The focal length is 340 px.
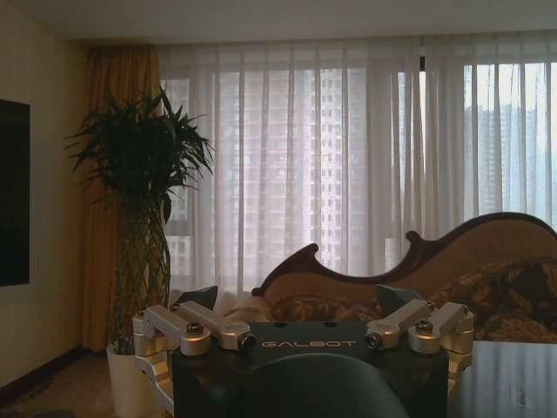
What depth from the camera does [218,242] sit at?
2585 millimetres

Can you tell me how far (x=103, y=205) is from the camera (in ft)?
8.20

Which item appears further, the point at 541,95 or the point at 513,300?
the point at 541,95

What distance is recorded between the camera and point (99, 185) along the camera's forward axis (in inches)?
96.50

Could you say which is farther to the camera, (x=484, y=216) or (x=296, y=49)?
(x=296, y=49)

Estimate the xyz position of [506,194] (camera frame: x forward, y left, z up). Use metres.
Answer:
(2.440, -1.634, 0.134)

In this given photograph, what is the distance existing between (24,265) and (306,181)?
5.848 feet

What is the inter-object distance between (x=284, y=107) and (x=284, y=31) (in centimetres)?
50.9

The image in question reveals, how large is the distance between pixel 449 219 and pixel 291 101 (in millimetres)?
1447

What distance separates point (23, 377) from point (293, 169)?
216.2 cm

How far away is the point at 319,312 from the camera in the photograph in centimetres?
165.4

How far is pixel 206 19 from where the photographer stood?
210.2 centimetres

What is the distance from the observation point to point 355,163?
2.51 metres

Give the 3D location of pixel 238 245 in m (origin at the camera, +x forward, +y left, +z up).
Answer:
(2.568, 0.311, -0.238)

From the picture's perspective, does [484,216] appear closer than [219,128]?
Yes

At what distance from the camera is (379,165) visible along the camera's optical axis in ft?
8.20

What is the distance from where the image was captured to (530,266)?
5.196 ft

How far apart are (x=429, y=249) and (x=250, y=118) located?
1.55m

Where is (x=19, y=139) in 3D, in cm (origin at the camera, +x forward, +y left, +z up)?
(174.0, 133.3, 37.7)

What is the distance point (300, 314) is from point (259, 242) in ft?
3.23

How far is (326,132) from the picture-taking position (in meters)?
2.53
